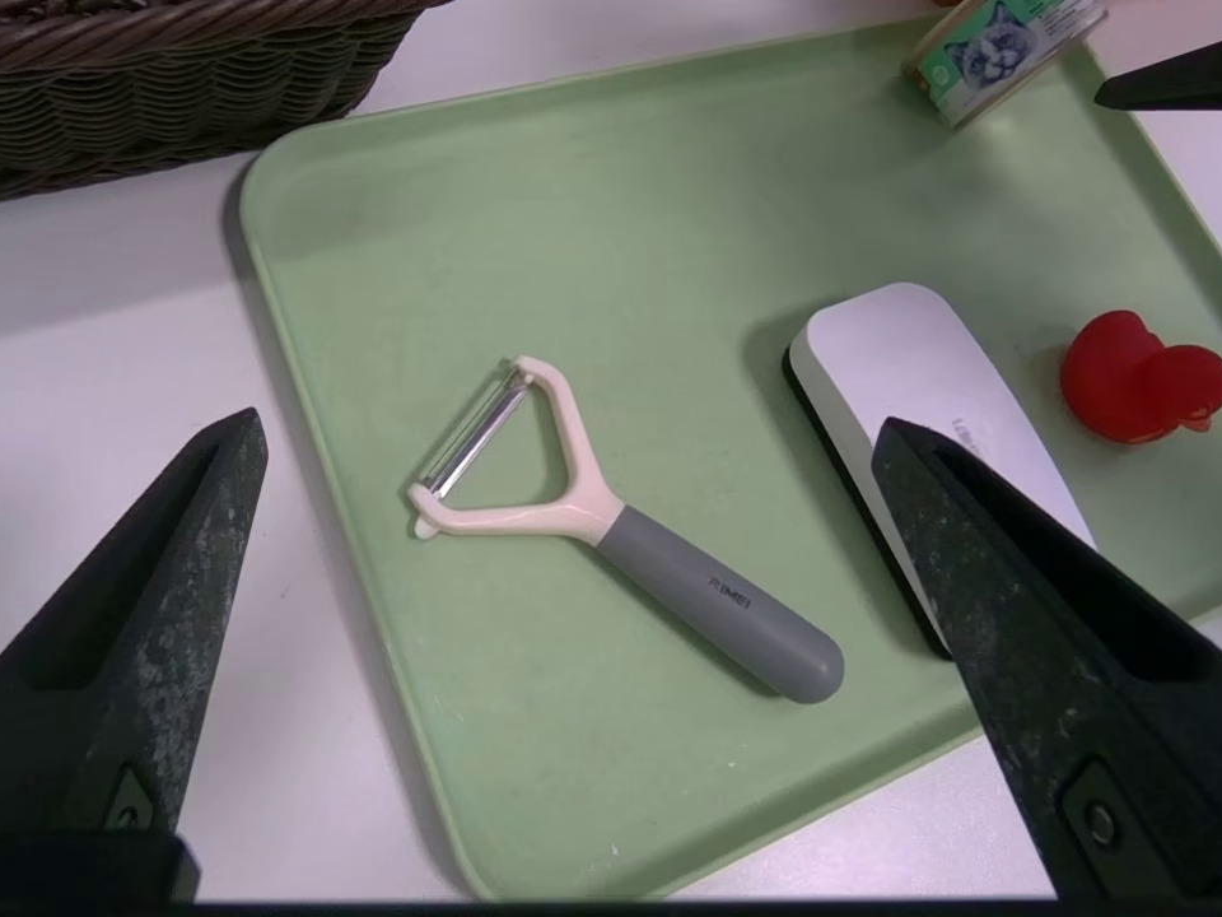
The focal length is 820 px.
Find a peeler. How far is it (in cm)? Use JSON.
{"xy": [733, 613], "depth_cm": 24.6}
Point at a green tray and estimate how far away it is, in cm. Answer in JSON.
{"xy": [609, 224], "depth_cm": 30.6}
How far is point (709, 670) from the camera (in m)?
0.260
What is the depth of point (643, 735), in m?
0.251
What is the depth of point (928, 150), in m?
0.346
